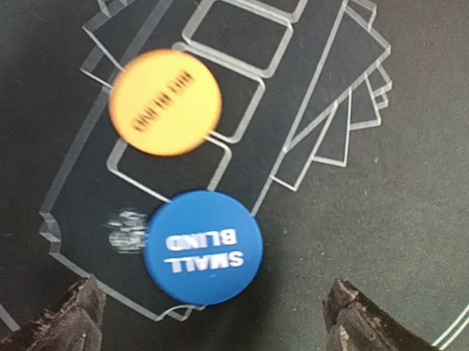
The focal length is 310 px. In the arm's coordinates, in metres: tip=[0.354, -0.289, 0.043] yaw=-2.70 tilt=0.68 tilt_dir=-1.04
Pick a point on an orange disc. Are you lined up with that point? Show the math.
Orange disc: at (166, 102)
Spot straight below the gripper: (218, 283)
Error right in the picture ≈ -0.024 m
Error up in the picture ≈ 0.078 m
Picture right, in the arm's axes = (cos(yaw), sin(yaw)) = (cos(-2.70), sin(-2.70)) = (-0.904, -0.427)
Picture up, in the arm's axes = (-sin(yaw), cos(yaw)) = (0.427, -0.904)
Move = error right × picture right + error up × picture up = -0.024 × (-0.904, -0.427) + 0.078 × (0.427, -0.904) = (0.055, -0.060) m
Target = tip + move = (0.354, -0.289) + (0.055, -0.060) = (0.409, -0.349) m
Length of the move = √(0.055² + (-0.060)²) = 0.081 m
Lined up (within 0.02 m)? 0.081 ≥ 0.02, so no
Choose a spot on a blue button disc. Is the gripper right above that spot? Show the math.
Blue button disc: at (203, 248)
Spot straight below the gripper: (218, 283)
Error right in the picture ≈ -0.006 m
Error up in the picture ≈ 0.015 m
Picture right, in the arm's axes = (cos(yaw), sin(yaw)) = (cos(-2.70), sin(-2.70)) = (-0.904, -0.427)
Picture up, in the arm's axes = (-sin(yaw), cos(yaw)) = (0.427, -0.904)
Move = error right × picture right + error up × picture up = -0.006 × (-0.904, -0.427) + 0.015 × (0.427, -0.904) = (0.012, -0.011) m
Target = tip + move = (0.354, -0.289) + (0.012, -0.011) = (0.366, -0.300) m
Length of the move = √(0.012² + (-0.011)²) = 0.016 m
Lined up (within 0.02 m)? 0.016 < 0.02, so yes
